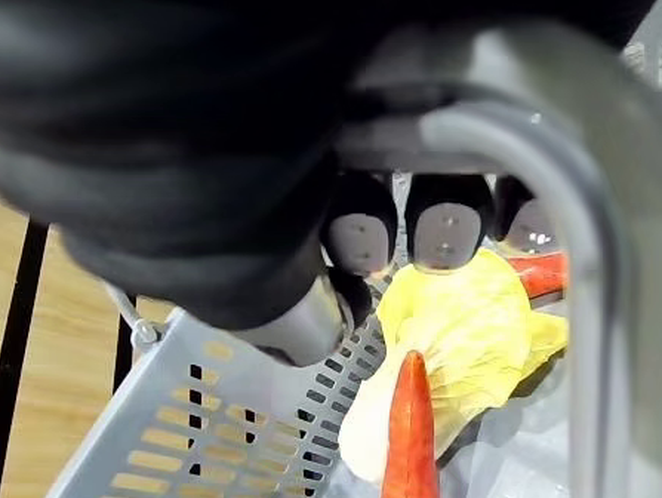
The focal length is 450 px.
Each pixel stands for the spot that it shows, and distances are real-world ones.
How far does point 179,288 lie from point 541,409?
0.992ft

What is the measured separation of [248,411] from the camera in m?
0.305

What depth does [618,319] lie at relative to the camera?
2.33 inches

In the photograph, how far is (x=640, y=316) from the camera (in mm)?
58

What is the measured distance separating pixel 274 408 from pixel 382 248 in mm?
253

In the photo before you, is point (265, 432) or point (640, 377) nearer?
point (640, 377)

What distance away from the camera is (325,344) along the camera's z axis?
4.05 inches

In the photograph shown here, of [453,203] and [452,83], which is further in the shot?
[453,203]

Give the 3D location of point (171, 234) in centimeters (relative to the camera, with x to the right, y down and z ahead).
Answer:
(-2.1, -0.2, 6.2)

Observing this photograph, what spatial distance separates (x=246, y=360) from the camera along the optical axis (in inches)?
11.68

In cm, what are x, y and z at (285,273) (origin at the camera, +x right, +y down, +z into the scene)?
(-0.8, 0.4, 7.5)

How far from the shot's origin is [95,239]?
0.064 metres

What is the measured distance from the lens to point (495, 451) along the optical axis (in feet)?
0.998

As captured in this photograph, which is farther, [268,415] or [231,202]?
[268,415]

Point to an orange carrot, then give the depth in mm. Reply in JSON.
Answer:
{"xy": [409, 470], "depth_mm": 273}

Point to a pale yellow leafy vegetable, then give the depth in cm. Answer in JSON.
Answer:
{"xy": [477, 337], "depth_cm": 28.9}

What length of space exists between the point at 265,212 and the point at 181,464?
273 mm

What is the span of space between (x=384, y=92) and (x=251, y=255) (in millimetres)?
30

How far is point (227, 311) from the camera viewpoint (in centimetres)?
7.8
